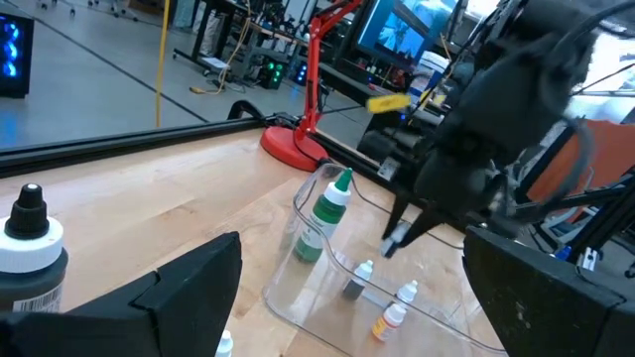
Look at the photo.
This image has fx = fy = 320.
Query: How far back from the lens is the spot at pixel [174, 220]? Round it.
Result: 34 cm from the camera.
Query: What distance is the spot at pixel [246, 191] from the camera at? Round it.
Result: The camera is 46 cm from the spot at pixel [246, 191].
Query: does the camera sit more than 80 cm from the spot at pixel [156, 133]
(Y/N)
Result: N
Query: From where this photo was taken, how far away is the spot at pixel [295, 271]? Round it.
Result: That's 35 cm.
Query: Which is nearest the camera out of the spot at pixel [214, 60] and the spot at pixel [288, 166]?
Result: The spot at pixel [288, 166] is closest.
